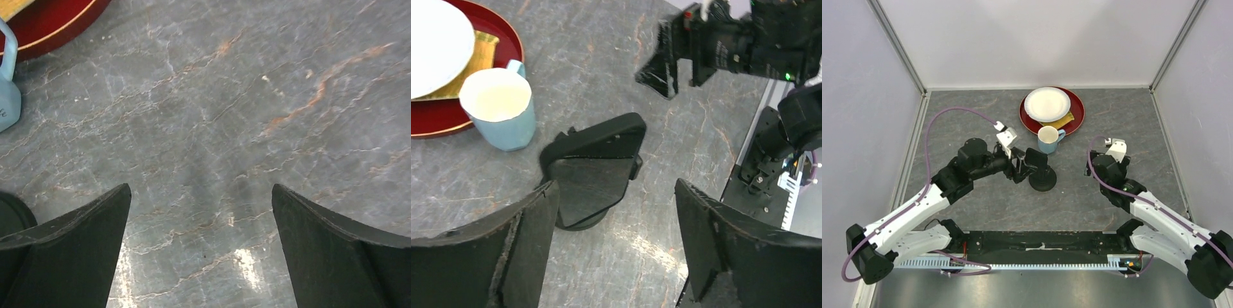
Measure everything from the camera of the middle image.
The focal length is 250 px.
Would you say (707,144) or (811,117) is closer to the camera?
(811,117)

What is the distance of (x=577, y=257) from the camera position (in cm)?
35.5

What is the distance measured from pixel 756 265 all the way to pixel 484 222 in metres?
0.084

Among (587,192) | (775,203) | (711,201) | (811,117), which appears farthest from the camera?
(775,203)

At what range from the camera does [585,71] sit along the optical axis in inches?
19.47

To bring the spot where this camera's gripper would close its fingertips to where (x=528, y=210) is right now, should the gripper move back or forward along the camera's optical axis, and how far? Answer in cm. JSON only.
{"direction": "back", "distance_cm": 4.9}

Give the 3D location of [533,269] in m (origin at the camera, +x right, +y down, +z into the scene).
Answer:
(-0.037, 0.049, 0.106)

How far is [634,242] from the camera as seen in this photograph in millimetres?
378

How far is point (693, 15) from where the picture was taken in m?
0.273

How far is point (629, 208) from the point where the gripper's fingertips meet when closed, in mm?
258

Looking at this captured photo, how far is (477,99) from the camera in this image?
305 millimetres

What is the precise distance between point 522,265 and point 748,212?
42.8cm

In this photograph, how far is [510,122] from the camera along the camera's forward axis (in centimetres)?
31.0

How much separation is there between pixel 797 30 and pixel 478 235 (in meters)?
0.270

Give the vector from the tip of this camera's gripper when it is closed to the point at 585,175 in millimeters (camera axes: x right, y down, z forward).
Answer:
(-24, -4, 35)

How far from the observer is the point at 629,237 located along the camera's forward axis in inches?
14.95

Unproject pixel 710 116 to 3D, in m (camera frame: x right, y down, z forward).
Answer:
(0.183, -0.078, 0.508)

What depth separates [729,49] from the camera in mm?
279

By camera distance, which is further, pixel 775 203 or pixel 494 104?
pixel 775 203

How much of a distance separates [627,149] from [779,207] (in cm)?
39.7

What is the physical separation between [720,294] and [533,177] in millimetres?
349

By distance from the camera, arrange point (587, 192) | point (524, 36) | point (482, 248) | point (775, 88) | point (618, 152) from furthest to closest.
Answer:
point (775, 88)
point (524, 36)
point (587, 192)
point (618, 152)
point (482, 248)

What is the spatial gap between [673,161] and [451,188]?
1.155ft

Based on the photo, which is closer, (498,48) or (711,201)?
(711,201)

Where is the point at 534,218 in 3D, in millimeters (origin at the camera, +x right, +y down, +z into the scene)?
(-37, 28, 108)

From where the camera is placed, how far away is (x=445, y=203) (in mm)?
351

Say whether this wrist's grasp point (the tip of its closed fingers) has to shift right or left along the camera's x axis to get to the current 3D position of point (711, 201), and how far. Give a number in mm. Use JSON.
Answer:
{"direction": "right", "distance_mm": 40}
